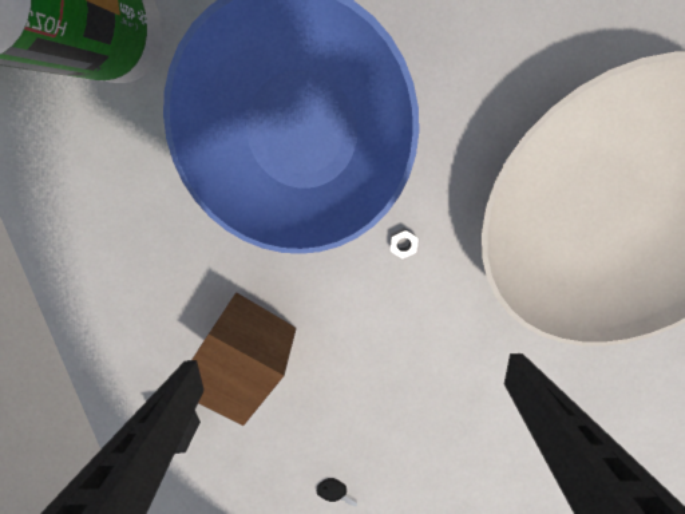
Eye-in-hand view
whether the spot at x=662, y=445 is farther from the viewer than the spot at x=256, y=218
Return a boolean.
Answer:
True
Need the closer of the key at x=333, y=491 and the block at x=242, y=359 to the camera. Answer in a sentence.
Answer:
Comparing the key at x=333, y=491 and the block at x=242, y=359, the smaller distance from the camera belongs to the block.
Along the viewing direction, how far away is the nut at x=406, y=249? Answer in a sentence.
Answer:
The range from the camera to the nut at x=406, y=249 is 22.5cm.
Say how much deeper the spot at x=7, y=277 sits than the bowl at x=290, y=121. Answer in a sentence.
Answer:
Seen from the camera, the spot at x=7, y=277 lies further off than the bowl at x=290, y=121 by about 111.7cm.
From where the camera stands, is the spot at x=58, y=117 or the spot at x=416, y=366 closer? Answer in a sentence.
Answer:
Of the spot at x=58, y=117 and the spot at x=416, y=366, the lower depth value goes to the spot at x=58, y=117.
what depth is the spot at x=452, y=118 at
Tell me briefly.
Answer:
The spot at x=452, y=118 is at a depth of 19.9cm.
